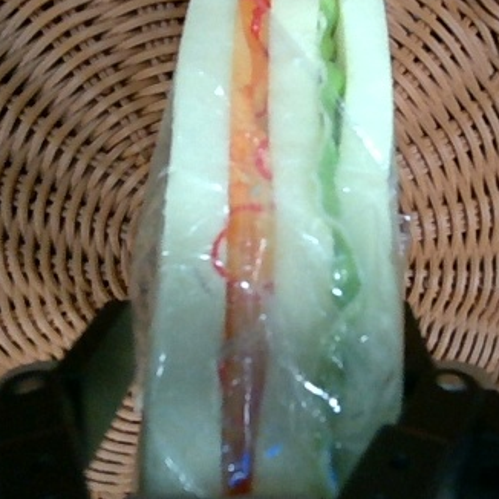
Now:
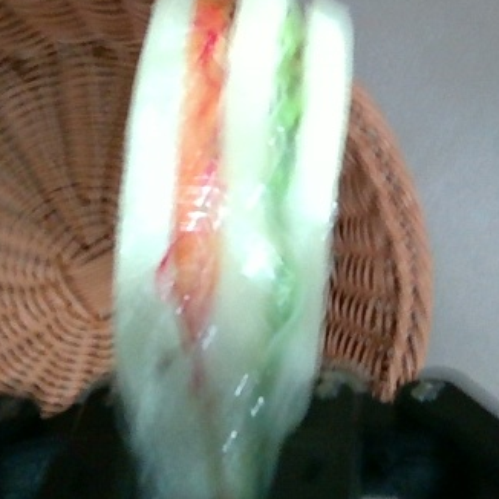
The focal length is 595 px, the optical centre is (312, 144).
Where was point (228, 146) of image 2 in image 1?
moved
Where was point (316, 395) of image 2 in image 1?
on the gripper
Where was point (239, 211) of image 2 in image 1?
moved
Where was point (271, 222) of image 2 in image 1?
moved
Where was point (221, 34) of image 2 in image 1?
moved
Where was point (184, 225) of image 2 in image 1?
moved
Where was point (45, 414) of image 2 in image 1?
on the gripper
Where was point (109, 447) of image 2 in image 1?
on the gripper
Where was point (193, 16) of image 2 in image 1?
moved
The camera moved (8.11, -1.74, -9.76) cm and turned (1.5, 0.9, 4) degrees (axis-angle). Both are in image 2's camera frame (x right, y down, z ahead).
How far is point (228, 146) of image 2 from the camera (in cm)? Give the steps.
Same point in image 1: it moved, so can't triangulate
Estimated depth ≈ 9.7 cm
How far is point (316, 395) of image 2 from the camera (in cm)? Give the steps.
Same point in image 1: it moves with the camera, so can't triangulate
Estimated depth ≈ 11.2 cm
